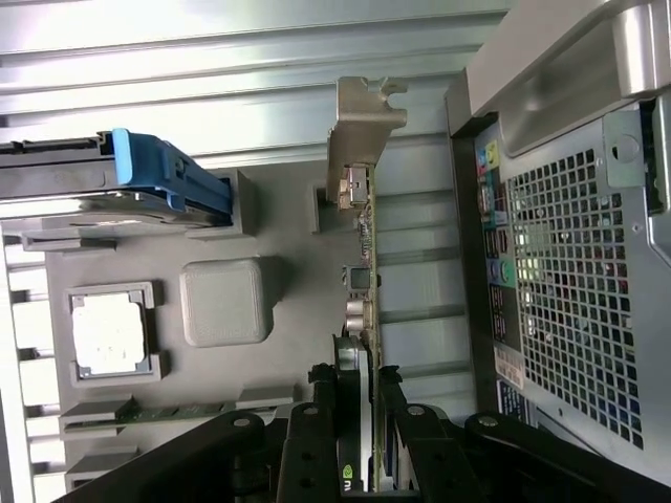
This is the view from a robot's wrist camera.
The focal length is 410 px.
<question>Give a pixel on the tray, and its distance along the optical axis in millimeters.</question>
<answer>(x=284, y=346), 280mm</answer>
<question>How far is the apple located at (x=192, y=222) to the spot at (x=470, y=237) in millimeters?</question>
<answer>no apple in this image</answer>
